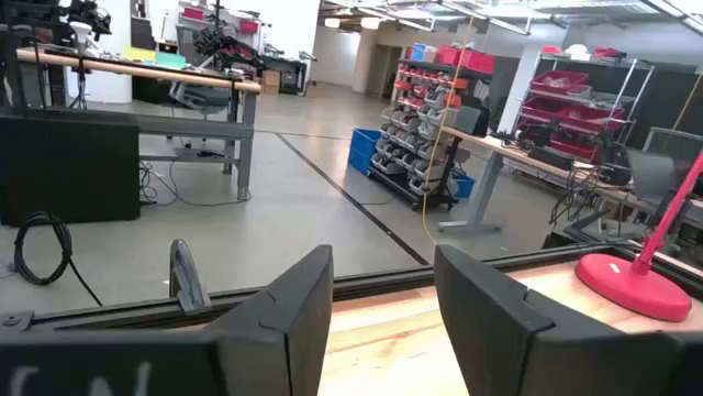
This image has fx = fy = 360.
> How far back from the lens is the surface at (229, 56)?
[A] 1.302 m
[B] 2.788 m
B
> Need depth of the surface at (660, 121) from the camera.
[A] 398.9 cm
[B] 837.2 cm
A
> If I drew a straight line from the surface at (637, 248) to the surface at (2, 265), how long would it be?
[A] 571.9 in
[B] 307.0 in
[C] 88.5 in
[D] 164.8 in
C
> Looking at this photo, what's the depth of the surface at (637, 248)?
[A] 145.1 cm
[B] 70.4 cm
B
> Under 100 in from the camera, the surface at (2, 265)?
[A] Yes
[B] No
A
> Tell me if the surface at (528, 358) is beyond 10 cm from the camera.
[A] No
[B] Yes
A
